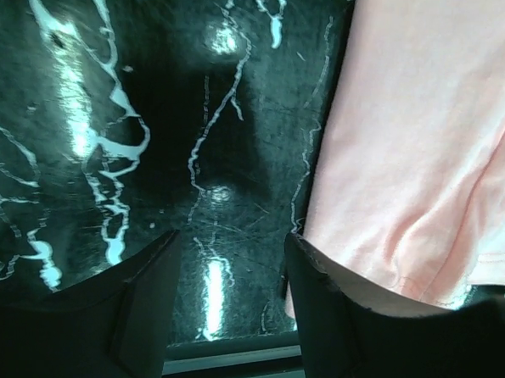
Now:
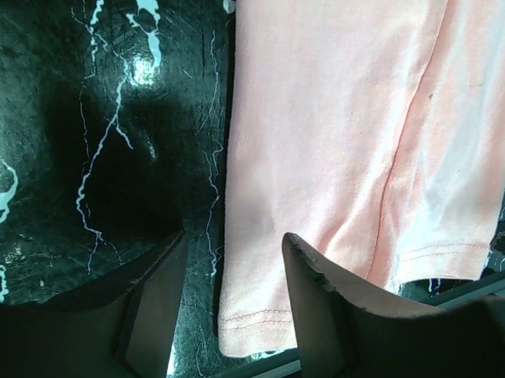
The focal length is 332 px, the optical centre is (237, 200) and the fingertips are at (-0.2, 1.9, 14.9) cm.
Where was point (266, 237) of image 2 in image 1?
[347, 216]
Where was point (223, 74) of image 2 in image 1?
[333, 58]
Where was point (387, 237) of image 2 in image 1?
[469, 235]
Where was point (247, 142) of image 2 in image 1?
[345, 124]
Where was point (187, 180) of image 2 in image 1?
[283, 154]
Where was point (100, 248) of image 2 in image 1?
[201, 203]
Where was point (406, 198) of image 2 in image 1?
[498, 198]
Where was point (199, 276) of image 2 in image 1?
[278, 241]
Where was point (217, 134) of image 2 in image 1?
[318, 114]
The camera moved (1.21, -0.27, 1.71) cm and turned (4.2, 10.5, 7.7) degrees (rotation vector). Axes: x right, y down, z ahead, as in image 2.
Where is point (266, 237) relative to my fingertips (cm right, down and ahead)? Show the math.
Match in image 1: (347, 216)
Lens distortion: small
With the camera's turn undone = (347, 216) rotated by (-4.2, -10.5, -7.7) degrees = (286, 229)
Shift in x = 286 - 266 = 20 px
Pixels from centre = 286 - 237 = 49 px
Depth = (focal length * move right - pixels from centre * move ahead) / shift = (332 * 1.21 - 49 * 1.71) / 20 = (401.72 - 83.79) / 20 = 317.93 / 20 = 15.9 cm
Right of the camera = (x - centre x) * depth / focal length = (266 - 237) * 15.9 / 332 = 1.4 cm
Down from the camera = (y - centre y) * depth / focal length = (237 - 200) * 15.9 / 332 = 1.8 cm
Offset = (right, down, depth) - fingertips = (1.4, 1.8, 15.9) - (-0.2, 1.9, 14.9) = (1.6, -0.1, 1.0) cm
Between the fingers? maybe
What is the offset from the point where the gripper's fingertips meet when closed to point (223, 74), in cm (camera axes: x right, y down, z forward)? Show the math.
Match in image 1: (333, 58)
Lens distortion: small
With the camera's turn undone = (333, 58) rotated by (-4.2, -10.5, -7.7) degrees = (251, 83)
Shift in x = 251 - 223 = 28 px
Pixels from centre = 251 - 237 = 14 px
Depth = (focal length * move right - pixels from centre * move ahead) / shift = (332 * 1.21 - 14 * 1.71) / 28 = (401.72 - 23.94) / 28 = 377.78 / 28 = 13.5 cm
Right of the camera = (x - centre x) * depth / focal length = (223 - 237) * 13.5 / 332 = -0.6 cm
Down from the camera = (y - centre y) * depth / focal length = (74 - 200) * 13.5 / 332 = -5.1 cm
Offset = (right, down, depth) - fingertips = (-0.6, -5.1, 13.5) - (-0.2, 1.9, 14.9) = (-0.4, -7.0, -1.4) cm
Between the fingers? no
